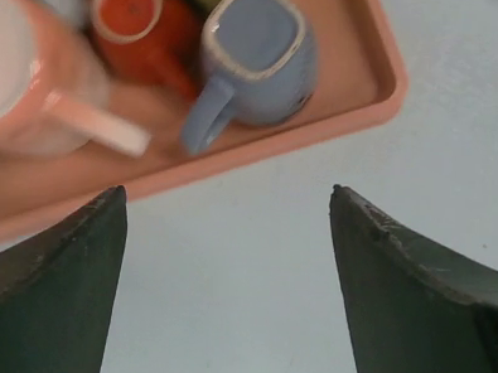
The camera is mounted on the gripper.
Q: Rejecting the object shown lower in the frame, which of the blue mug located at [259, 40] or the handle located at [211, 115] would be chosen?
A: the blue mug
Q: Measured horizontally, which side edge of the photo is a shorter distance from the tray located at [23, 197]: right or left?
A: left
